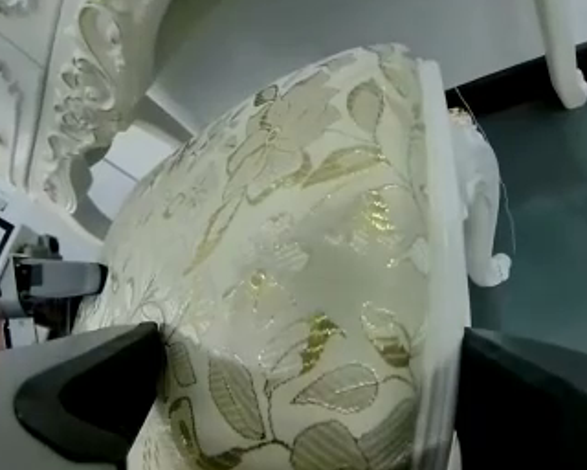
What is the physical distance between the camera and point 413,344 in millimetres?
73

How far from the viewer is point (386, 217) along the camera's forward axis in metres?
0.087

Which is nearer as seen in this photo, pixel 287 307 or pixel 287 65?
pixel 287 307

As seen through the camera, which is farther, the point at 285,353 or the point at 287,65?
the point at 287,65

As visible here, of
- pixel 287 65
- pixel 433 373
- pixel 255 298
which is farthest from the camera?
pixel 287 65

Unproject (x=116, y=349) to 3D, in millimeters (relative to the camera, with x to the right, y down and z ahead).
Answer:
(-58, 40, 83)

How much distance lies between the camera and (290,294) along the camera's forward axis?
94 mm

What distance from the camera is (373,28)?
40.9cm

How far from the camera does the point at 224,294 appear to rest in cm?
10.7

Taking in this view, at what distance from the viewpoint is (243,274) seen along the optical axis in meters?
0.105

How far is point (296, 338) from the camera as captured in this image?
0.087m

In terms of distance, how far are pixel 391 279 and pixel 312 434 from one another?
0.168 feet

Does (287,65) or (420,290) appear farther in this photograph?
(287,65)

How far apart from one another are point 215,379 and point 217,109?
2.331 feet

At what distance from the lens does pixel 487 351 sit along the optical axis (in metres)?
0.069

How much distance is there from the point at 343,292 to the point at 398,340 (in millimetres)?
21

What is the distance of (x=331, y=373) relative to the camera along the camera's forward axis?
78 mm

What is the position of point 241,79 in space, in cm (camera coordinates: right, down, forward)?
(-12.4, -35.7, 56.9)

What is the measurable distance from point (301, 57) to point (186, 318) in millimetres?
555

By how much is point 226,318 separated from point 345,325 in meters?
0.047

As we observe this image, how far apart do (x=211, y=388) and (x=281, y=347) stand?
0.036 metres

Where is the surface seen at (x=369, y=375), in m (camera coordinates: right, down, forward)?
(0.021, 0.039, 0.073)

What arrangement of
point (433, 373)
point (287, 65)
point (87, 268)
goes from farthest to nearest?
point (287, 65) > point (87, 268) > point (433, 373)
